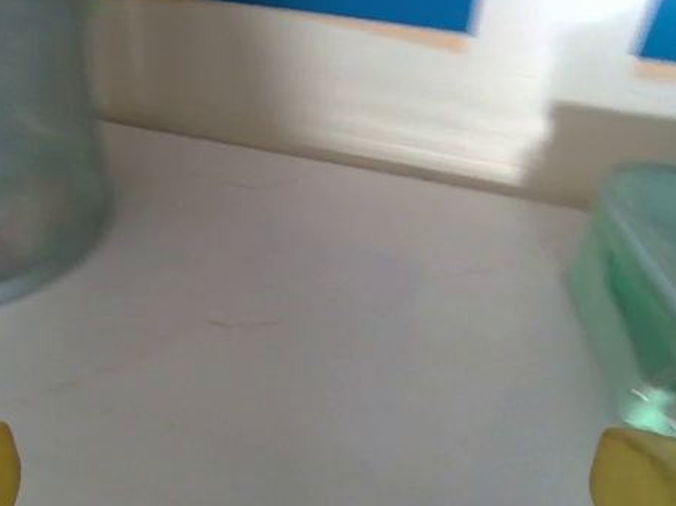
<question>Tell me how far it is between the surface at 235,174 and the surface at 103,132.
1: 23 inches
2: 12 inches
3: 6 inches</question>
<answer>3</answer>
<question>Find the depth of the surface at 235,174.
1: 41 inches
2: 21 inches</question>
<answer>2</answer>
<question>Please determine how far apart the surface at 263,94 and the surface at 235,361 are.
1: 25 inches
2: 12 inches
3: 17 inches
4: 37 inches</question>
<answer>2</answer>
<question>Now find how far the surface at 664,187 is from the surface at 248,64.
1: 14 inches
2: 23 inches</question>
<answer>1</answer>
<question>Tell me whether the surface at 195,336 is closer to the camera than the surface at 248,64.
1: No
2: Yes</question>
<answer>2</answer>
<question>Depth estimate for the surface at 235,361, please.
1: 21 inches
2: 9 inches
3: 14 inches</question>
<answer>3</answer>
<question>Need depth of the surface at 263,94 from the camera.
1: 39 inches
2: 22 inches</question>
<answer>2</answer>
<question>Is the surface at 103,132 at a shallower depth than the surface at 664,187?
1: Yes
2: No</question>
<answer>2</answer>
